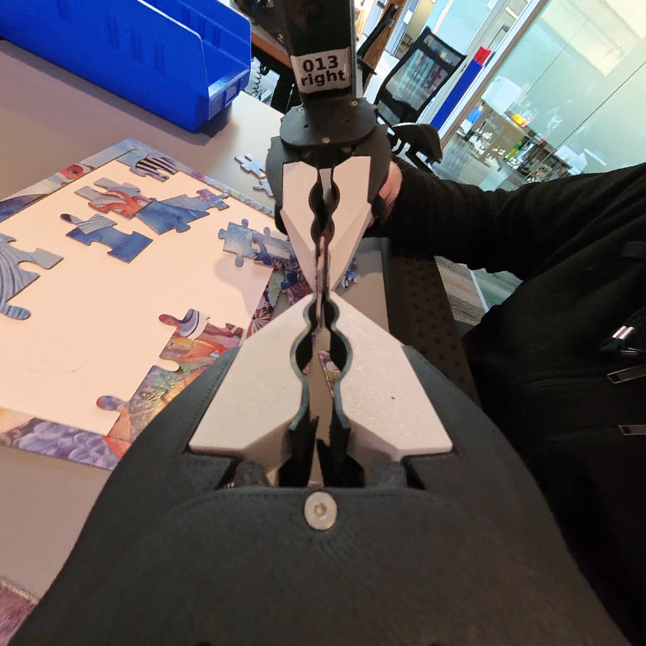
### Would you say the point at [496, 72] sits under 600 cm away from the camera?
yes

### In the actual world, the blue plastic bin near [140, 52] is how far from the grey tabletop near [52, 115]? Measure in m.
0.117 m

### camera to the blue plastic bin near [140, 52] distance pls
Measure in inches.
11.8 in

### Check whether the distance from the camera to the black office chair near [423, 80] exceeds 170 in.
no

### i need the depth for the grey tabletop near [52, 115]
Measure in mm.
273 mm

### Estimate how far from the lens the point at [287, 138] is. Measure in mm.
201 mm

